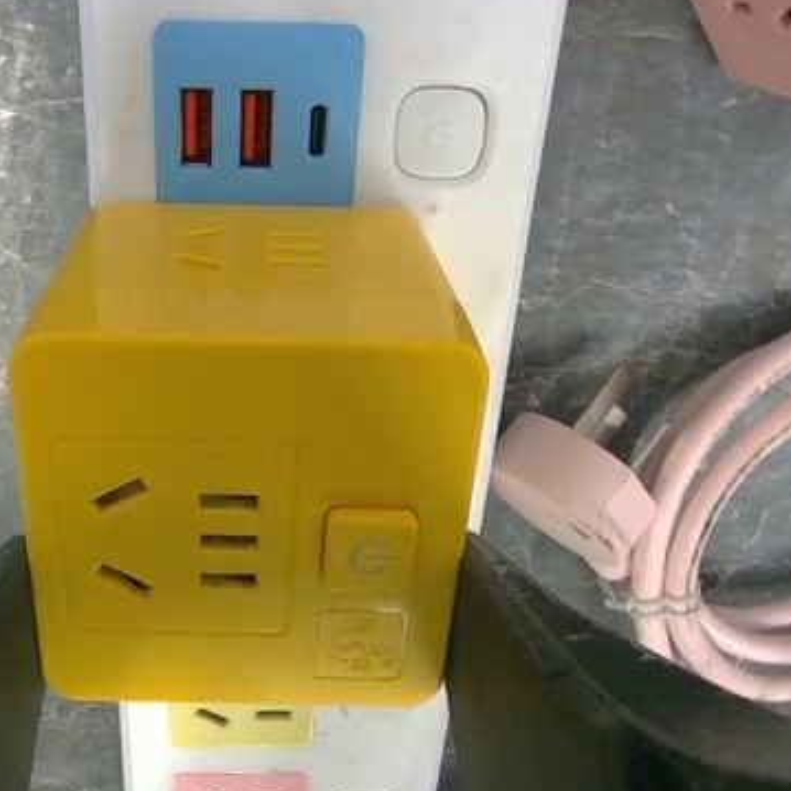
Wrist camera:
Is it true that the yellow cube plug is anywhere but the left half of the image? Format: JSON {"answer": "no"}
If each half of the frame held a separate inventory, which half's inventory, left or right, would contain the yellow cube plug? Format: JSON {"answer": "left"}
